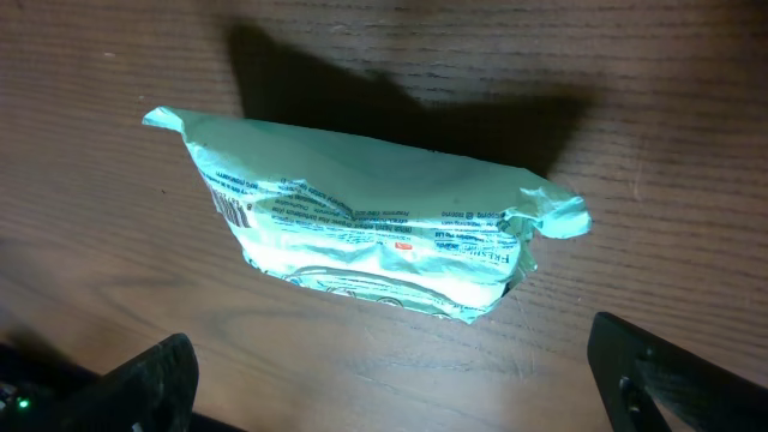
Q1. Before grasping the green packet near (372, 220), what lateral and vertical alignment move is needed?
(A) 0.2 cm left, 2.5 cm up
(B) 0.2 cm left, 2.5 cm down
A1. (A) 0.2 cm left, 2.5 cm up

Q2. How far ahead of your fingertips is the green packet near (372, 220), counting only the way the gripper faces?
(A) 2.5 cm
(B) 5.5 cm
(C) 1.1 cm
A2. (A) 2.5 cm

